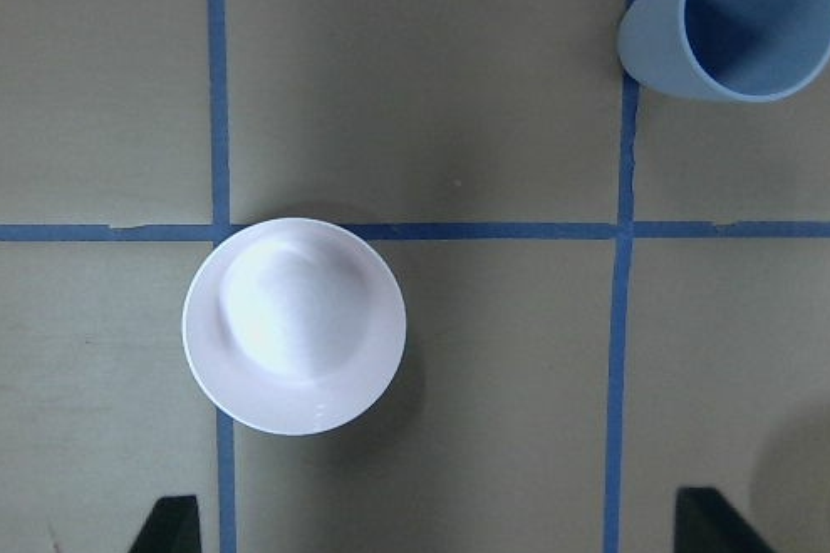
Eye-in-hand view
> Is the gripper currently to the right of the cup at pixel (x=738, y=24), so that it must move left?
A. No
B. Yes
A
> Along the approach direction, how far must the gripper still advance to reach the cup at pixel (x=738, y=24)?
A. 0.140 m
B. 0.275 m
B
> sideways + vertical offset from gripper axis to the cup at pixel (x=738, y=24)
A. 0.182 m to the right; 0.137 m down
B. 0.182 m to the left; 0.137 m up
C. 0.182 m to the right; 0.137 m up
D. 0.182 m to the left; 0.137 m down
C
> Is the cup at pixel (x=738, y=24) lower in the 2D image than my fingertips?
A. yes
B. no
B
